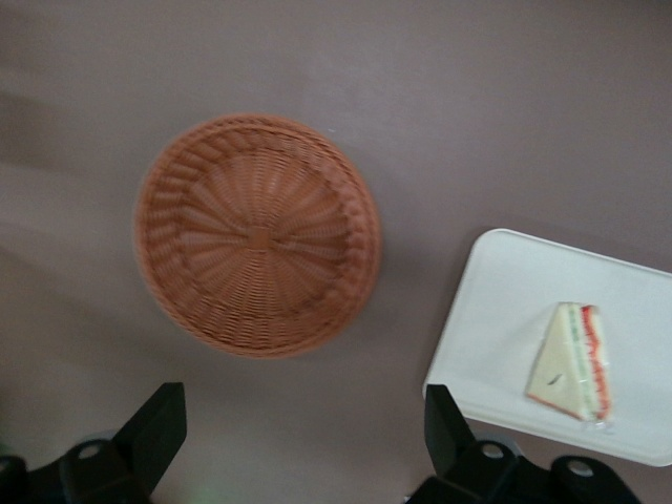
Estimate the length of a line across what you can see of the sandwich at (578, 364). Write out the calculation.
True size ≈ 14.3 cm
Opposite edges: (564, 413), (595, 310)
Size in the image = √((595 − 564)² + (413 − 310)²) = 108 px
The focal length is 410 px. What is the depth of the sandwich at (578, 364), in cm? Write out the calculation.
Distance = focal length × true size / size in the image = 410 × 14.3 / 108 = 54.3 cm
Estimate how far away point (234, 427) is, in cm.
60.1
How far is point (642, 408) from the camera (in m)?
0.559
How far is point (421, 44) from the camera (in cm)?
47.0
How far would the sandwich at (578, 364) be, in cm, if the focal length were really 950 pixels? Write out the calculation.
Distance = focal length × true size / size in the image = 950 × 14.3 / 108 = 125.8 cm
